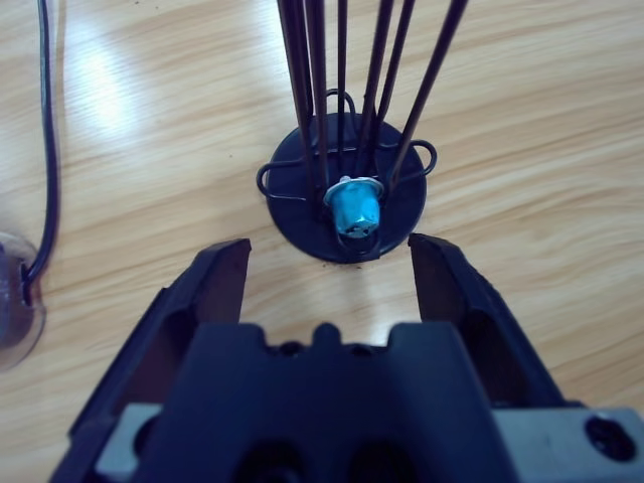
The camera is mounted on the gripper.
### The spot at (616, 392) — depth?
18.2 centimeters

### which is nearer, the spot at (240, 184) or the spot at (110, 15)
the spot at (240, 184)

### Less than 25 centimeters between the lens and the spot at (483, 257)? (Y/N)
Y

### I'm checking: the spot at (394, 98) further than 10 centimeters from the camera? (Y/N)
Y

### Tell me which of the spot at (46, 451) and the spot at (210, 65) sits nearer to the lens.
the spot at (46, 451)

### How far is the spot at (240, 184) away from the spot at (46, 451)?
20.9 centimeters

